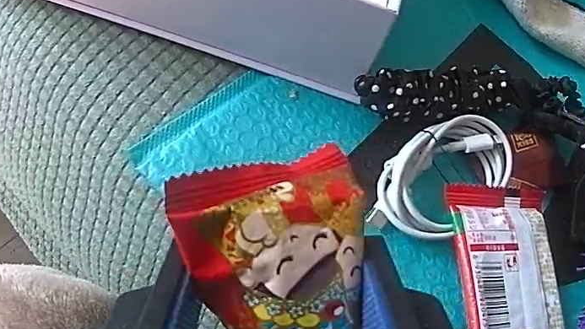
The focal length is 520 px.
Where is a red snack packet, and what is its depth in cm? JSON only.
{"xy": [269, 239], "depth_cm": 10.5}
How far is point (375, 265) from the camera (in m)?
0.107
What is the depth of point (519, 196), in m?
0.231
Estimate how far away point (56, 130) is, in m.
0.252
